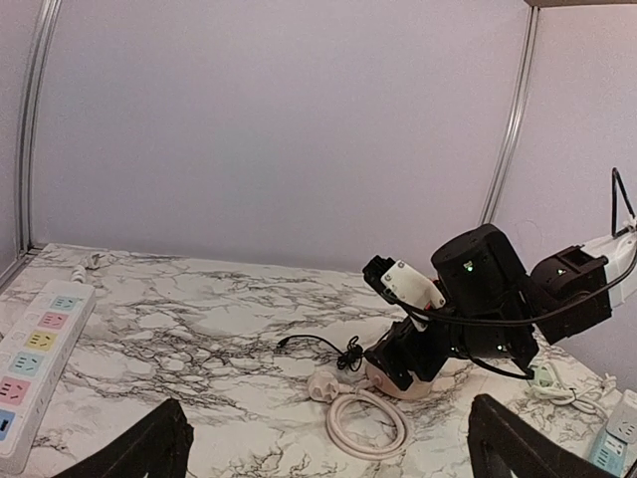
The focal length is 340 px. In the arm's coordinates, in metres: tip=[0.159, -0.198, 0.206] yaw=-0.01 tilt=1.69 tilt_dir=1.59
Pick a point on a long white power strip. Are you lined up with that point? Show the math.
Long white power strip: at (41, 358)
Spot straight below the gripper: below the picture
Offset right in the picture ~ -0.259 m
Offset up in the picture ~ 0.127 m
Picture right, in the arm's axes = (cos(yaw), sin(yaw)) = (cos(-0.01), sin(-0.01)) = (1.000, -0.010)
Picture up, in the arm's axes = (-sin(yaw), cos(yaw)) = (0.010, 1.000)
Move = offset right * picture right + offset up * picture up = -0.259 * (1.000, -0.010) + 0.127 * (0.010, 1.000) = (-0.258, 0.130) m
Target = tip + move = (0.159, -0.198) + (-0.258, 0.130) = (-0.099, -0.068) m
Distance to move = sqrt((-0.258)**2 + 0.130**2) = 0.289 m
Lined up (within 0.02 m)? 0.289 >= 0.02, so no
